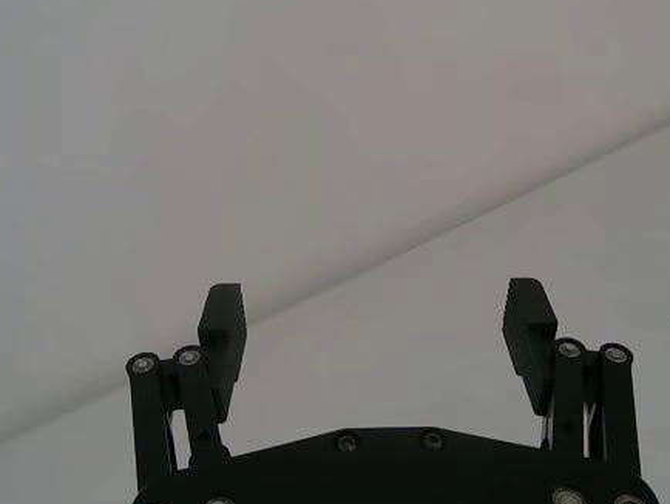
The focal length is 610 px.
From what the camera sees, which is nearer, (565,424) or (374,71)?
(565,424)

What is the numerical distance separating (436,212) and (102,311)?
25.0 cm

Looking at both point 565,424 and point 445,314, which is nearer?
point 565,424

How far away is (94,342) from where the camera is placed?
1.304ft

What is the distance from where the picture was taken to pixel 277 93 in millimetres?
379

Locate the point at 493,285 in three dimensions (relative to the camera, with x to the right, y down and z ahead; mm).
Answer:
(99, 20, 376)

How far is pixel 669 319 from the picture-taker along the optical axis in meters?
0.325

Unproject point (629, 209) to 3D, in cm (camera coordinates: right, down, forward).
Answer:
(20.9, -3.0, 42.3)

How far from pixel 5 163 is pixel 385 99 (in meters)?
0.235

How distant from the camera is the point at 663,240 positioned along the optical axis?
1.266 ft

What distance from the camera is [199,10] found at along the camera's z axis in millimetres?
343

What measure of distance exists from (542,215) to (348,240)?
0.467 feet

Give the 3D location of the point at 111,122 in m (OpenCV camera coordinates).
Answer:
(-0.126, -0.073, 0.344)

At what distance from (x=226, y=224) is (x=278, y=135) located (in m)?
0.068

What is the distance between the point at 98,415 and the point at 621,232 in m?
0.358

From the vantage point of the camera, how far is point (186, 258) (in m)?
0.400

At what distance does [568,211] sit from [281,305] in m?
0.220

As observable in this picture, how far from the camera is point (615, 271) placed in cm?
36.7

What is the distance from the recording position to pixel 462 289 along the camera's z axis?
379 millimetres

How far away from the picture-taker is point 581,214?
427 mm
